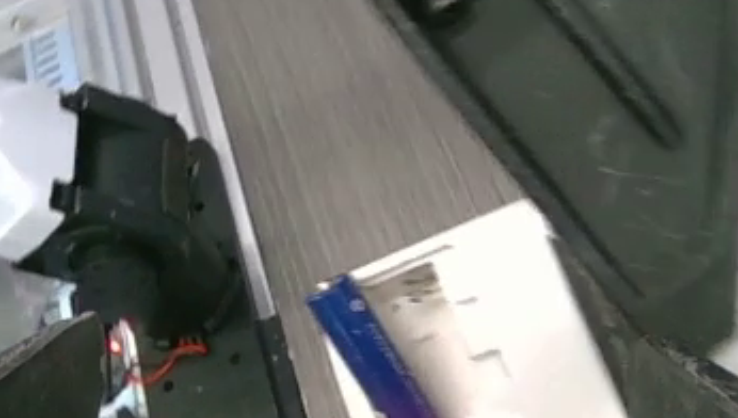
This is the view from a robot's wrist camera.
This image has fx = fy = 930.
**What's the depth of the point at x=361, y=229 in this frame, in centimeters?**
51.2 centimeters or so.

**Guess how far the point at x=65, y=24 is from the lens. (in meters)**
I'd say 0.665 meters.

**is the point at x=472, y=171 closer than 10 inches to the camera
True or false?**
False.

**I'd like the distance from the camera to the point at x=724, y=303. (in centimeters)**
Approximately 14.8 centimeters.

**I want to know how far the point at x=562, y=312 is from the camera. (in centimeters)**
16.3 centimeters from the camera.

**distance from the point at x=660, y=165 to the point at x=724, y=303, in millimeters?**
Straight line: 25 millimeters.

